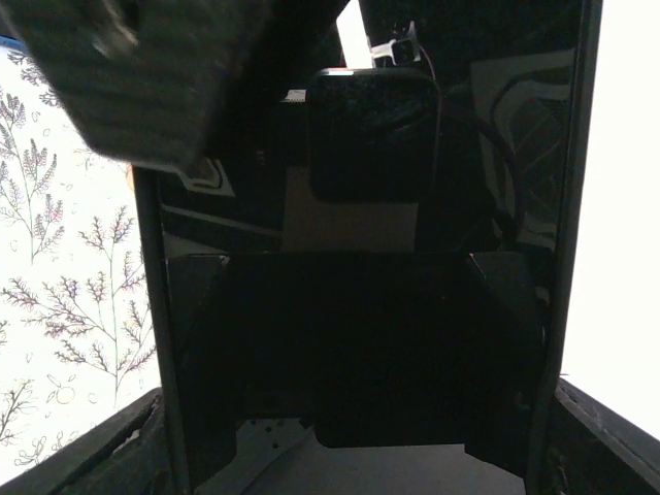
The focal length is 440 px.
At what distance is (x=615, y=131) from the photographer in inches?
16.60

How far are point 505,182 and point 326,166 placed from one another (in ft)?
0.098

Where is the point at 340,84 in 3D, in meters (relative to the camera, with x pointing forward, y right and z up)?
(0.069, 0.002, 0.025)

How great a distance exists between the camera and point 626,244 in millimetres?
430

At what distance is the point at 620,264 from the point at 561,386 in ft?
1.429

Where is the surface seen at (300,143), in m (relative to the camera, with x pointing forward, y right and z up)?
(0.072, -0.005, 0.017)

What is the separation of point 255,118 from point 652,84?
46.5 centimetres

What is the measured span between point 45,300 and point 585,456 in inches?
10.57

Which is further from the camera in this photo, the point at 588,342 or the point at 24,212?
the point at 588,342

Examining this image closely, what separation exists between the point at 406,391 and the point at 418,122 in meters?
0.049

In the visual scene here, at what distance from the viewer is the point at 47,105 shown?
10.64 inches

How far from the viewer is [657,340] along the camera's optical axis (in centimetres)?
42.2

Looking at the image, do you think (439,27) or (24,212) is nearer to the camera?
(439,27)

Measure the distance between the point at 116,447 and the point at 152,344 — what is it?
0.220 m

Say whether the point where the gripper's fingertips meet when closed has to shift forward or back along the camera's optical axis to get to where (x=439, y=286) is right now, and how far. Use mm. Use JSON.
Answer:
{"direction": "back", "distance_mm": 17}

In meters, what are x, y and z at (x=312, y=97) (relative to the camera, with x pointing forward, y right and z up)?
(0.070, -0.003, 0.023)

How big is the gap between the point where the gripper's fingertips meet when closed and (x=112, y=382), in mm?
217

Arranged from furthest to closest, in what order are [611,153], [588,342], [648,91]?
[588,342] → [611,153] → [648,91]

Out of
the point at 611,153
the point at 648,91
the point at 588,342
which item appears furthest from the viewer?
the point at 588,342

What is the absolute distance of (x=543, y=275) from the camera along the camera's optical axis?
7.5 centimetres

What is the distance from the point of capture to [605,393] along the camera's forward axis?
466 mm

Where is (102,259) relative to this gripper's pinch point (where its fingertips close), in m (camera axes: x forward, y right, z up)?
(0.177, -0.143, 0.028)

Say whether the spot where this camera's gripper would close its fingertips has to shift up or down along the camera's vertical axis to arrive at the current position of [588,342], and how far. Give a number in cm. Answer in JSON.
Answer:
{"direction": "down", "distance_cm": 7.0}

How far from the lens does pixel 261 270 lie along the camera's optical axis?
0.257ft

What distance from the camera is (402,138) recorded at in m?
0.071

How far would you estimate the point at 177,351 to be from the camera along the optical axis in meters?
0.080

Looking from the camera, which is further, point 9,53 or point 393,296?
point 9,53
